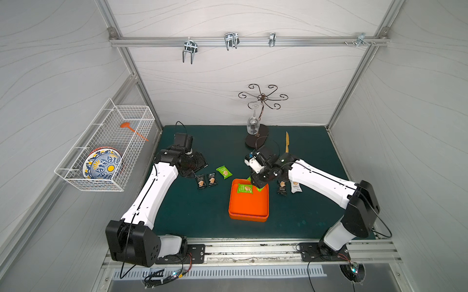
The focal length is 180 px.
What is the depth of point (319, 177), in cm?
51.1
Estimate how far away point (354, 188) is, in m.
0.456
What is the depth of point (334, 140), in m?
1.233
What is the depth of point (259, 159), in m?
0.658
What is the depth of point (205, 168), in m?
0.735
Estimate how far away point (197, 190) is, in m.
0.943
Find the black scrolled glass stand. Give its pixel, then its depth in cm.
(256, 141), 116.2 cm
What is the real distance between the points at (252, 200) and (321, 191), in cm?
47.0
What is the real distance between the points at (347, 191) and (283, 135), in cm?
74.6
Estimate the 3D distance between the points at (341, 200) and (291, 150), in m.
0.653
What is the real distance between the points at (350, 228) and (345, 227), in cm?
1.6
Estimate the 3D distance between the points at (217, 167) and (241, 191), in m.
0.198
